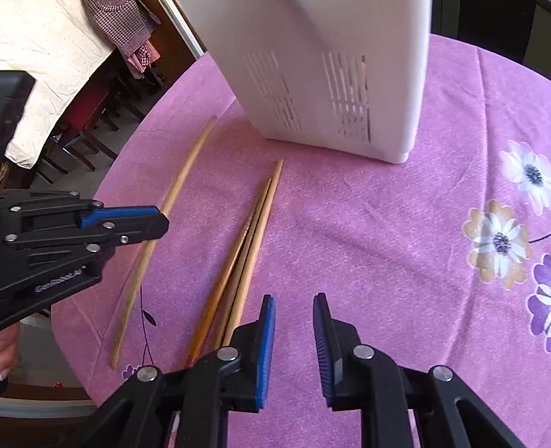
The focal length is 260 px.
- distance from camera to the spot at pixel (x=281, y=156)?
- ~21.6cm
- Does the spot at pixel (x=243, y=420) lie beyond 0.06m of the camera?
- yep
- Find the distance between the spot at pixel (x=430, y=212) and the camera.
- ~15.9cm
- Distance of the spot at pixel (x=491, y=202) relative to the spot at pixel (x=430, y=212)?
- ~5.4cm
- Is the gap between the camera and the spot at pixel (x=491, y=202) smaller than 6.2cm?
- nope
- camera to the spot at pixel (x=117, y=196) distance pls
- ~27.8cm
